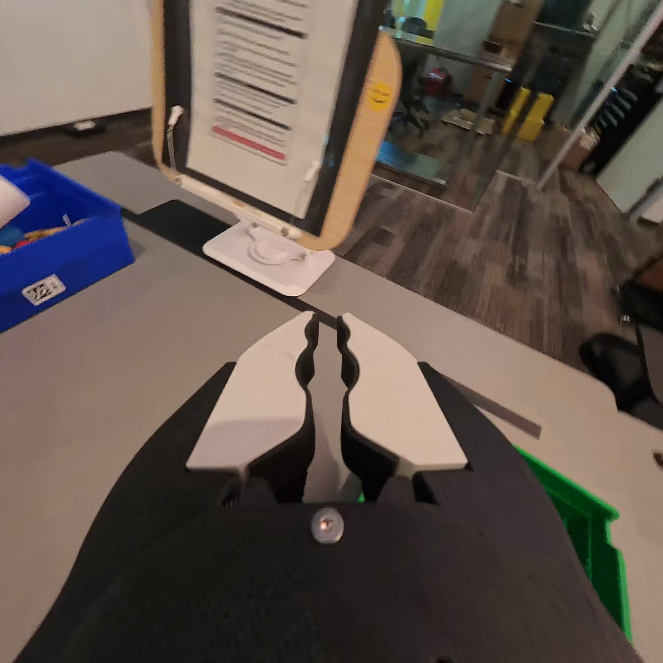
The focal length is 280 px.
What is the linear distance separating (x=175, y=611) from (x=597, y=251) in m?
3.296

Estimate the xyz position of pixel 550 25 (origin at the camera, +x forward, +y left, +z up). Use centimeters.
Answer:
(374.1, -294.7, 411.7)

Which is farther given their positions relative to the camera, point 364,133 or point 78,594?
point 364,133

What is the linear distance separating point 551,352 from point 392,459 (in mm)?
1885

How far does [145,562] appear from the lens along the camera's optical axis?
0.046 meters

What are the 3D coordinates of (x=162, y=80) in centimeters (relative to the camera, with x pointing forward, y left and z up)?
(38.2, 23.2, 34.4)

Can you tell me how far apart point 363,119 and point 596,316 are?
7.288 ft

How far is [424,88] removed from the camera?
4.110 m

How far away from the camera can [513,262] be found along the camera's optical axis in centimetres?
202.6

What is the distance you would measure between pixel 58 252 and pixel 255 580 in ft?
1.674

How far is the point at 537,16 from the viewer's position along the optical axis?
12.052 feet

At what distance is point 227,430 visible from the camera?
72 mm

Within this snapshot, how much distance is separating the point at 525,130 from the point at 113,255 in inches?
223.91

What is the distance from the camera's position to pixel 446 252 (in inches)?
78.07

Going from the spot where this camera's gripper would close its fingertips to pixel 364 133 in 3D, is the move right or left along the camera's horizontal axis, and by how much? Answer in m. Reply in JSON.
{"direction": "right", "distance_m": 0.038}

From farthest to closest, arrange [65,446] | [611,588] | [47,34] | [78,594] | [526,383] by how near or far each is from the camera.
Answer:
1. [47,34]
2. [526,383]
3. [65,446]
4. [611,588]
5. [78,594]

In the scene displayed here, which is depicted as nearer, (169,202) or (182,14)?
(182,14)

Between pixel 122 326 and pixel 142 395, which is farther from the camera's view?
pixel 122 326

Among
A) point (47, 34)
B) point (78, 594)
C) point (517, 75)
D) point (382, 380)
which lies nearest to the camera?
point (78, 594)

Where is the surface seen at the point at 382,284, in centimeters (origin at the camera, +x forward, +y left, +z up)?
(56.0, -10.3, 9.4)

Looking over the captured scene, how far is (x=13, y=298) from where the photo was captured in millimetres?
362

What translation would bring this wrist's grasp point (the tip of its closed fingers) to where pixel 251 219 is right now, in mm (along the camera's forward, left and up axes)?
(246, 112, 151)

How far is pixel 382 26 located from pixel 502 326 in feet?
5.362

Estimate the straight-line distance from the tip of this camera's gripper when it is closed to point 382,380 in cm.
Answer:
6.4

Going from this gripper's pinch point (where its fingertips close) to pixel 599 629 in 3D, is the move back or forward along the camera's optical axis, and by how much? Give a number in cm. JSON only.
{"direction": "back", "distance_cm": 10.3}

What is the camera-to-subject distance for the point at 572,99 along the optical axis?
386.8 centimetres

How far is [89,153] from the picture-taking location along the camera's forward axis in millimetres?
2121
